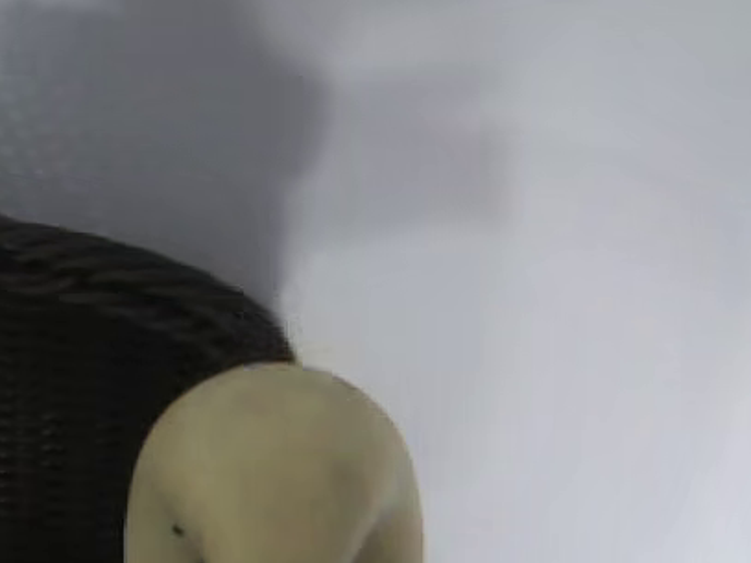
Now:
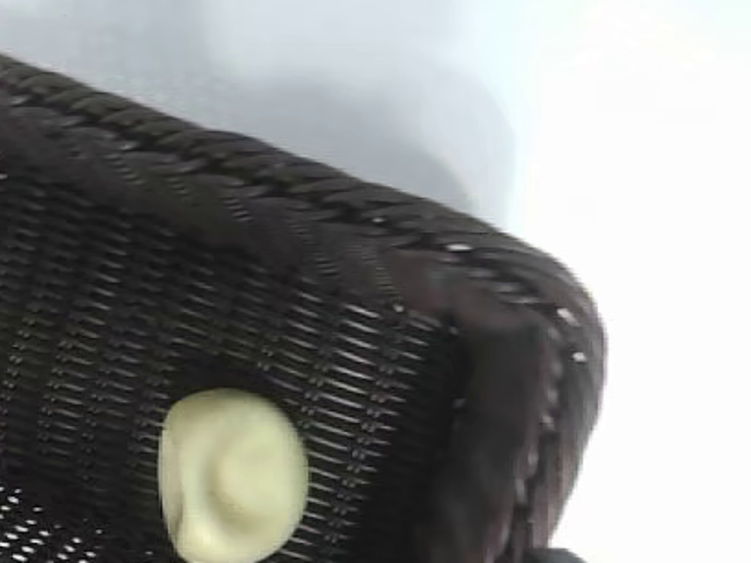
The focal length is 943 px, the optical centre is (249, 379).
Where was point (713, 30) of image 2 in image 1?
out of view
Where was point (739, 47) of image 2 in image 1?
out of view
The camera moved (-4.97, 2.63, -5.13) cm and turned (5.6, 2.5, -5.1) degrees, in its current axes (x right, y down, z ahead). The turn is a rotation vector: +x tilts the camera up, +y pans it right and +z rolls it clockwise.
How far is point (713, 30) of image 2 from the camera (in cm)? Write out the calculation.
In image 1: out of view, so can't triangulate
Depth ≈ 32.3 cm
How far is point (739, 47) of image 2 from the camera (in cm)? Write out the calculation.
In image 1: out of view, so can't triangulate
Depth ≈ 32.1 cm
